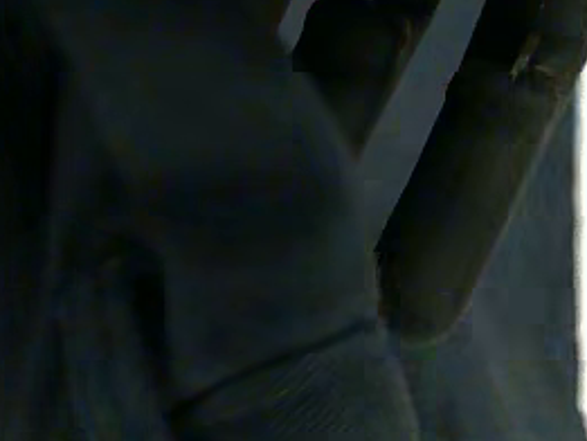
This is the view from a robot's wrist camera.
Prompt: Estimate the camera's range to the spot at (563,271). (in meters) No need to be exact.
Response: 0.37 m from the camera.

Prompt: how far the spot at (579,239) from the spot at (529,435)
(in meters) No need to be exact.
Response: Somewhere around 0.10 m.

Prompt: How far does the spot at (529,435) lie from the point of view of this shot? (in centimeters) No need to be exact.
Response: The depth is 32 cm.

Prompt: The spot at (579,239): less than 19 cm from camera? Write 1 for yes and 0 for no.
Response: 0

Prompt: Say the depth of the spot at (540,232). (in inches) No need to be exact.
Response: Around 15 in.

